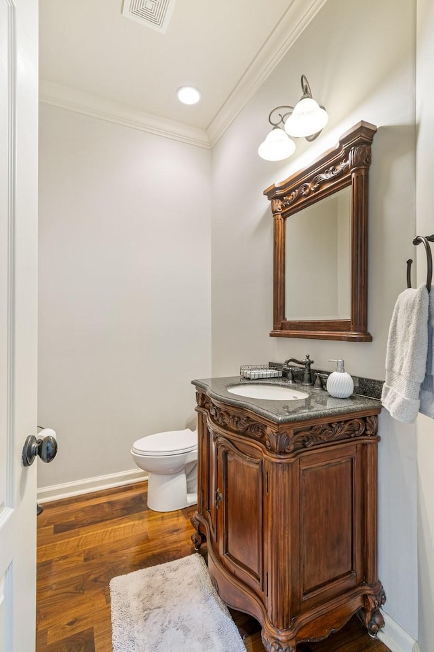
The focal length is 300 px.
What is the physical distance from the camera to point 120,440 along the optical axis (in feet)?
7.85

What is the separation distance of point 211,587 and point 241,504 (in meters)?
0.57

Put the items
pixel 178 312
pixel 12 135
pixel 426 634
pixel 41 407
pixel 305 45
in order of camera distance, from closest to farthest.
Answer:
pixel 12 135
pixel 426 634
pixel 305 45
pixel 41 407
pixel 178 312

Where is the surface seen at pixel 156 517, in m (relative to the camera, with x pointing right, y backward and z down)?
(-0.40, -1.99, 1.25)

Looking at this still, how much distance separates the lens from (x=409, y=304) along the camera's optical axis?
92 cm

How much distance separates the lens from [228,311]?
8.07ft

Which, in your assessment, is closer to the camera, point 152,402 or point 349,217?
point 349,217

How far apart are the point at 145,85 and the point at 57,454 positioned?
2.75m

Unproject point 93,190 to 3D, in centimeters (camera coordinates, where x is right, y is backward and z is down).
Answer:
(-94, -232, -103)

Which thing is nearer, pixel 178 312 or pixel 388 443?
pixel 388 443

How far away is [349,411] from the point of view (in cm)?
114

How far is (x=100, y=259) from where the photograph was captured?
2.34 metres

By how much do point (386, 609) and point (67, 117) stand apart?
11.0ft

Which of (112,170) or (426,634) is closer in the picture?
(426,634)

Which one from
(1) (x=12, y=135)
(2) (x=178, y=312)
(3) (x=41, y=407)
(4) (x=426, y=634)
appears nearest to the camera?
(1) (x=12, y=135)

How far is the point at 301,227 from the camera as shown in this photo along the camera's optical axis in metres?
1.70

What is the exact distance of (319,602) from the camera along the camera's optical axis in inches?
43.3

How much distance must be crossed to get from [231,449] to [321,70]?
1.89m

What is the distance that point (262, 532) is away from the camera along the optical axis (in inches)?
43.4

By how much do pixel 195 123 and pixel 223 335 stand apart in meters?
1.81

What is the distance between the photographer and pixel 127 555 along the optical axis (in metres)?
1.64

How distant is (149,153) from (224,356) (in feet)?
5.88

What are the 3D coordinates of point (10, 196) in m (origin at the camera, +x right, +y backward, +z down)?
(-0.41, -0.60, -0.25)
